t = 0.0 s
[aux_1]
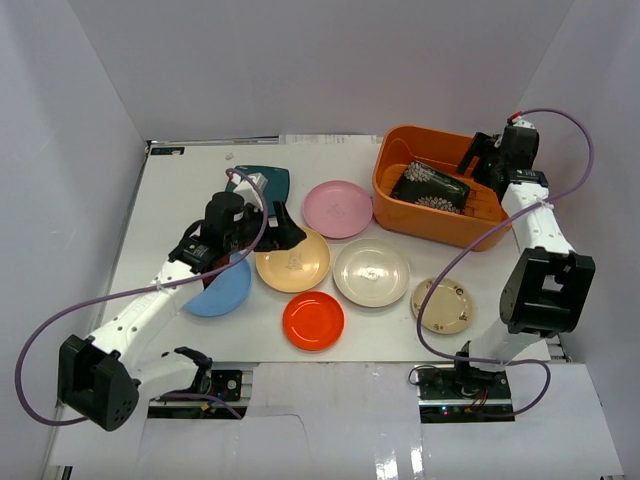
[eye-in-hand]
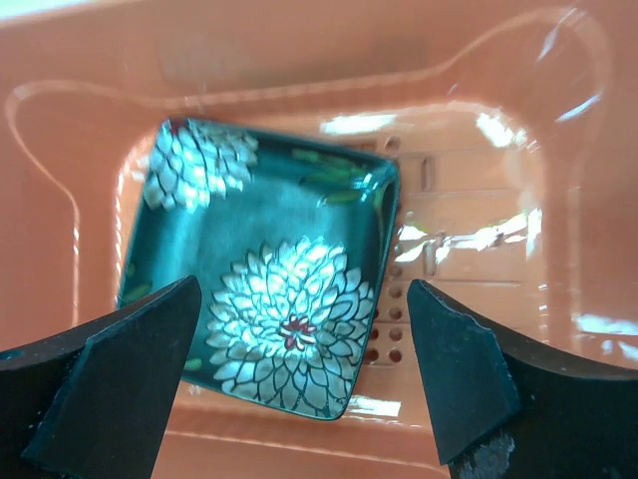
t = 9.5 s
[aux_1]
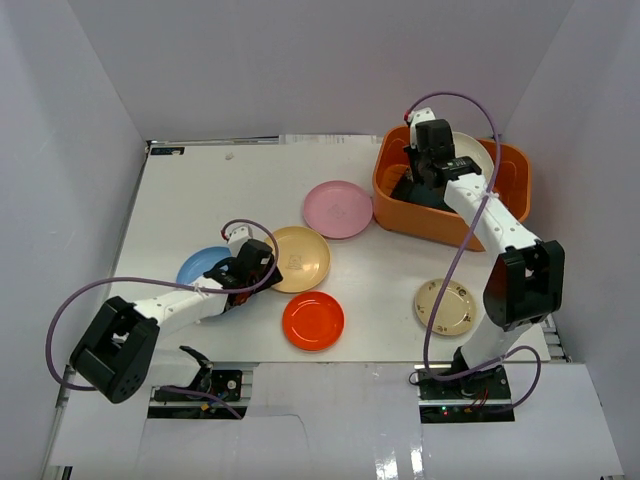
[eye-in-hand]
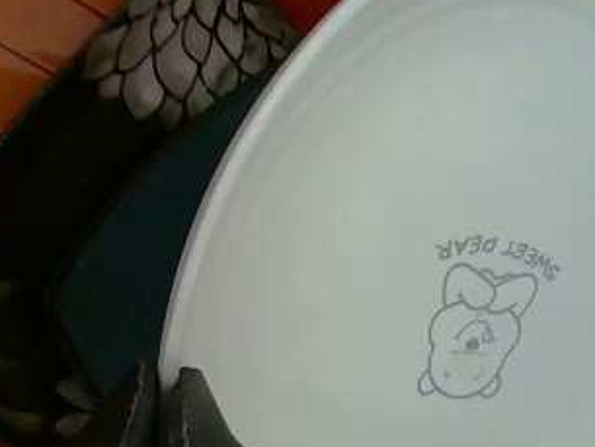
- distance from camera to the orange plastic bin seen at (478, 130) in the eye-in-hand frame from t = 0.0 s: 0.279 m.
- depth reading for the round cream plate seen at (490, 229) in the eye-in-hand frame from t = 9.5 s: 0.200 m.
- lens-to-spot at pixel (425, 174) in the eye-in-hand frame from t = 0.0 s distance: 0.289 m.
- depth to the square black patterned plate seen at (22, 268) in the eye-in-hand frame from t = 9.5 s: 0.271 m.
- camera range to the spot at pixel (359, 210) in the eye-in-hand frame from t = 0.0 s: 0.284 m.
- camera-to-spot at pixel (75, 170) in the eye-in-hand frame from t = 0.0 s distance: 0.308 m.
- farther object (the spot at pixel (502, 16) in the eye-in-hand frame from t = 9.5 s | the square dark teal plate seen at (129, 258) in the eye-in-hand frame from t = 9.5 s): The square dark teal plate seen at (129, 258) in the eye-in-hand frame from t = 9.5 s.
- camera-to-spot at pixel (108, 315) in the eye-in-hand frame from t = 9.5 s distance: 0.277 m.
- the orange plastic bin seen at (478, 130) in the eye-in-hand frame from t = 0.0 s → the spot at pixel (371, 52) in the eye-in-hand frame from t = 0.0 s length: 0.101 m.
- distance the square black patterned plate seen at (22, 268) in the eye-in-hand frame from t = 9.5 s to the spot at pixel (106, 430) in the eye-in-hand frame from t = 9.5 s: 0.186 m.
